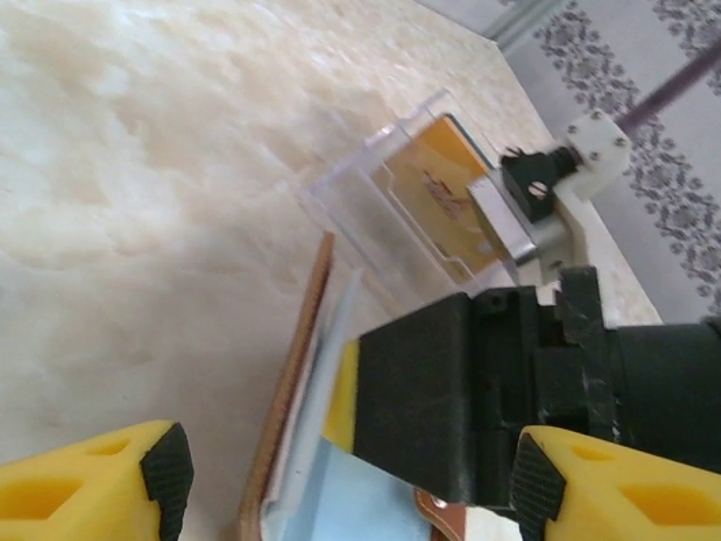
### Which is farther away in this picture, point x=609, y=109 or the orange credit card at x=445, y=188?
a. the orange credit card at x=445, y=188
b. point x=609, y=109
b.

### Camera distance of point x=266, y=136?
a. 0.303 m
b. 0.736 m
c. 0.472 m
a.

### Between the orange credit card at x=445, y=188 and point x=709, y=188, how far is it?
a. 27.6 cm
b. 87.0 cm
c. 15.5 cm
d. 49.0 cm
d.

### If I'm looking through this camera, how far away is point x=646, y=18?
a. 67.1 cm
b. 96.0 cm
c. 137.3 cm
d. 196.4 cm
a.

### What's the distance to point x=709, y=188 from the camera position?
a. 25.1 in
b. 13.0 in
a.

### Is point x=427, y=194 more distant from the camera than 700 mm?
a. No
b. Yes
a.

